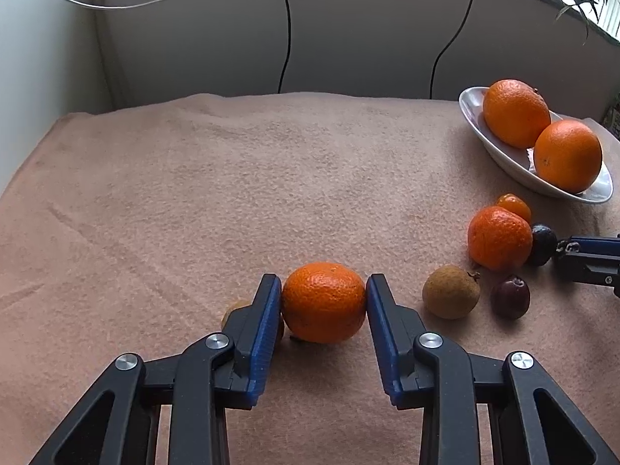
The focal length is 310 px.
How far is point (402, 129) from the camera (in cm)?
25.9
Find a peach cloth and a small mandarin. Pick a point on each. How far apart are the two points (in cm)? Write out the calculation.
Peach cloth: pixel (230, 191), depth ≈ 18.7 cm
Small mandarin: pixel (324, 303), depth ≈ 10.8 cm
Offset in the image plane ≈ 7.3 cm
Depth offset = 18.7 - 10.8 = 7.9 cm
Distance = √(offset in the image plane² + depth offset²) = √(7.3² + 7.9²) = 10.8 cm
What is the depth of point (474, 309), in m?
0.143
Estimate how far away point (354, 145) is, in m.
0.232
